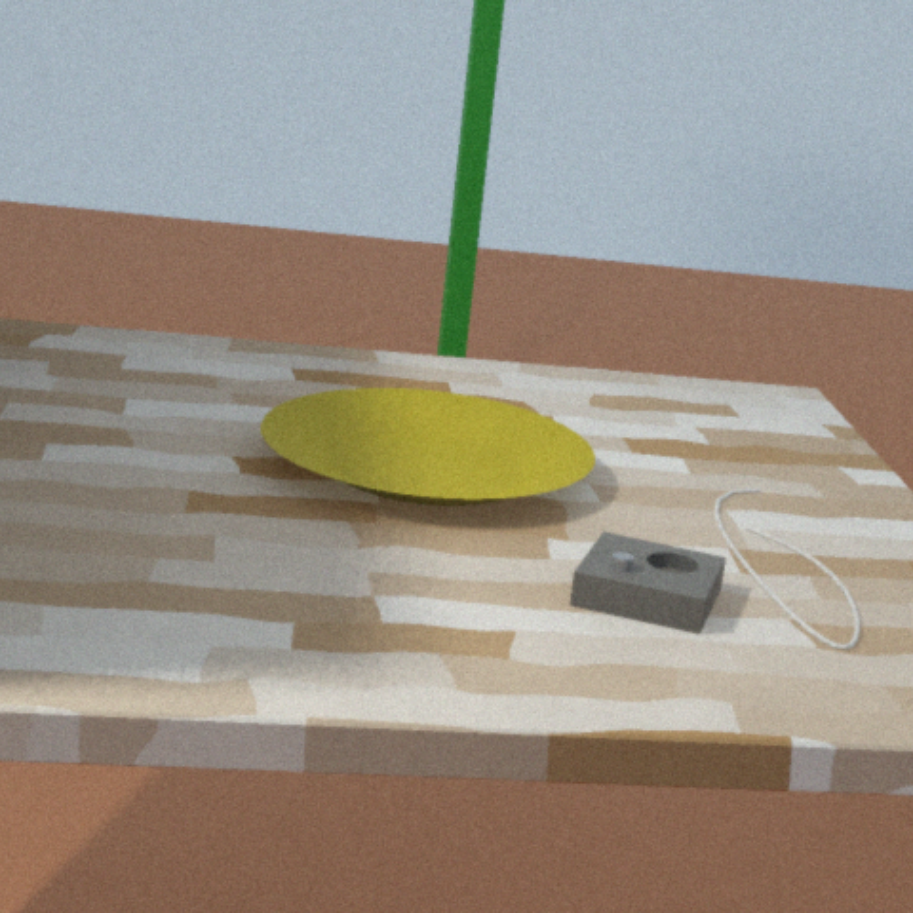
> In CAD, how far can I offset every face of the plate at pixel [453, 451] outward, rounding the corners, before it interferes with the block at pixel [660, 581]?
69 millimetres.
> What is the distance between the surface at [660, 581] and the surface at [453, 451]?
287 millimetres.
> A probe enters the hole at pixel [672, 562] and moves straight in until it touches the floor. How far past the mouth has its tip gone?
10 millimetres.
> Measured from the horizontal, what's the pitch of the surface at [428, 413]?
23°.
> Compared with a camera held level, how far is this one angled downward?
19°.
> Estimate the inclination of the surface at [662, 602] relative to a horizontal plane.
89°.
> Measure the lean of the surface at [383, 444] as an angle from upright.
90°.
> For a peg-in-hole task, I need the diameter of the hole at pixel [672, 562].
33 millimetres.
